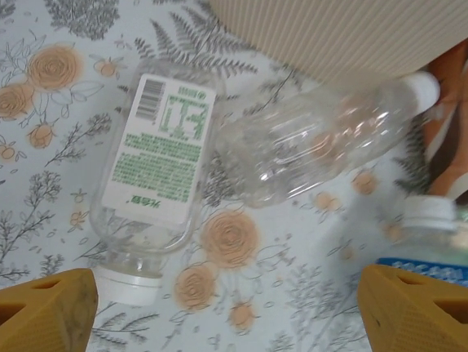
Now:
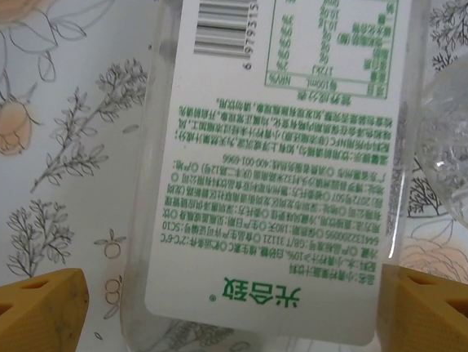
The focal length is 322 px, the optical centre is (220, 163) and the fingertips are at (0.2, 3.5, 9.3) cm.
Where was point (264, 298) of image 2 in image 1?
[146, 203]
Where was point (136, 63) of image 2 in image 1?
[107, 115]
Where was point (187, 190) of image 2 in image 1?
[125, 163]
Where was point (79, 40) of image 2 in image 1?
[83, 102]
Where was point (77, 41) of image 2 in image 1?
[82, 102]
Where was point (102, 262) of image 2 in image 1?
[72, 204]
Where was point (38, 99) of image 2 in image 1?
[58, 125]
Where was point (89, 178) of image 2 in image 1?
[74, 163]
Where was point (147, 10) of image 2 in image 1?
[117, 93]
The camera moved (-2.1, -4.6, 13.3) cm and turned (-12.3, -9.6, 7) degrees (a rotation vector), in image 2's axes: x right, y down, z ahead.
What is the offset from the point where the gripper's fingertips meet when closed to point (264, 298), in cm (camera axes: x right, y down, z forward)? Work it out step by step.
Same point in image 1: (146, 203)
Lens distortion: small
Without the rotation = (146, 203) rotated by (12.3, 9.6, -7) degrees = (203, 139)
Disparity in y = 139 - 298 = -159 px
Pixels from centre = 139 - 163 = -24 px
Depth = (focal length * move down - pixels from centre * move ahead) / disparity = (322 * (-4.6) - (-24) * 13.3) / (-159) = (-1481.2 - (-319.2)) / (-159) = -1162 / (-159) = 7.3 cm
Right of the camera = (x - centre x) * depth / focal length = (264 - 220) * 7.3 / 322 = 1.0 cm
Down from the camera = (y - centre y) * depth / focal length = (298 - 163) * 7.3 / 322 = 3.1 cm
From the fingertips = (right, down, depth) - fingertips = (1.0, 3.1, 7.3) - (0.2, 3.5, 9.3) = (0.8, -0.4, -2.0) cm
Between the fingers? maybe
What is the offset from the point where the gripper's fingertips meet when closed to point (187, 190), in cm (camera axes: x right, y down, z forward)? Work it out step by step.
Same point in image 1: (125, 163)
Lens distortion: small
Without the rotation = (125, 163) rotated by (12.3, 9.6, -7) degrees = (177, 102)
Disparity in y = 102 - 190 = -88 px
Pixels from centre = 102 - 163 = -61 px
Depth = (focal length * move down - pixels from centre * move ahead) / disparity = (322 * (-4.6) - (-61) * 13.3) / (-88) = (-1481.2 - (-811.3)) / (-88) = -669.9 / (-88) = 7.6 cm
Right of the camera = (x - centre x) * depth / focal length = (187 - 220) * 7.6 / 322 = -0.8 cm
Down from the camera = (y - centre y) * depth / focal length = (190 - 163) * 7.6 / 322 = 0.6 cm
From the fingertips = (right, down, depth) - fingertips = (-0.8, 0.6, 7.6) - (0.2, 3.5, 9.3) = (-1.0, -2.9, -1.7) cm
Between the fingers? no
